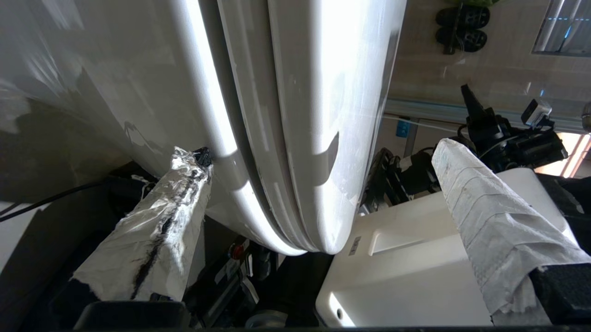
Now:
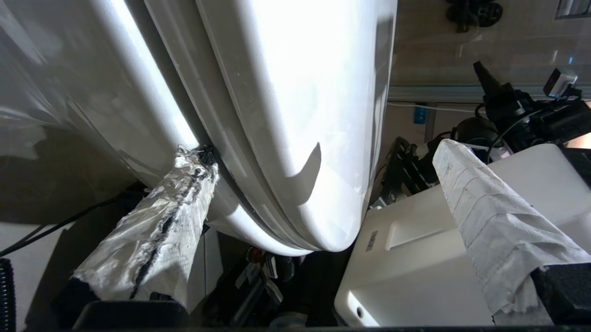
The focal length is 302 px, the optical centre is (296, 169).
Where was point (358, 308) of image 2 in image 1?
[338, 309]
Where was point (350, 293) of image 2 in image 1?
[332, 295]
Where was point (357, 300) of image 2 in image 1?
[338, 302]
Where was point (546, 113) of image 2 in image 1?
[522, 140]
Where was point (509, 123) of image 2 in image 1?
[488, 145]
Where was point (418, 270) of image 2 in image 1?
[400, 276]
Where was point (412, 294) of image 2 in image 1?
[392, 299]
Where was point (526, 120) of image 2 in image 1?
[503, 144]
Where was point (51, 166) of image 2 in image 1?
[32, 142]
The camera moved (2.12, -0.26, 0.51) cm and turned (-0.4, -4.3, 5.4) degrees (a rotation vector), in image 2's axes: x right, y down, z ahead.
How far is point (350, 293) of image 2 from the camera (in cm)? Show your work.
In image 1: (332, 295)
Lens distortion: small
Without the rotation = (332, 295) rotated by (0.4, 4.3, -5.4) degrees = (367, 289)
Parallax in x = 367 − 350 = 17 px
Pixels from centre = 367 − 296 = 71 px
Depth = (focal length × move right − pixels from centre × move ahead) ÷ parallax = (302 × 2.12 − 71 × 0.51) ÷ 17 = (640.24 − 36.21) ÷ 17 = 604.03 ÷ 17 = 35.5 cm
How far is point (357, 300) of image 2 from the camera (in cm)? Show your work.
In image 1: (338, 302)
Lens distortion: small
Without the rotation = (338, 302) rotated by (0.4, 4.3, -5.4) degrees = (374, 296)
Parallax in x = 374 − 357 = 17 px
Pixels from centre = 374 − 296 = 78 px
Depth = (focal length × move right − pixels from centre × move ahead) ÷ parallax = (302 × 2.12 − 78 × 0.51) ÷ 17 = (640.24 − 39.78) ÷ 17 = 600.46 ÷ 17 = 35.3 cm
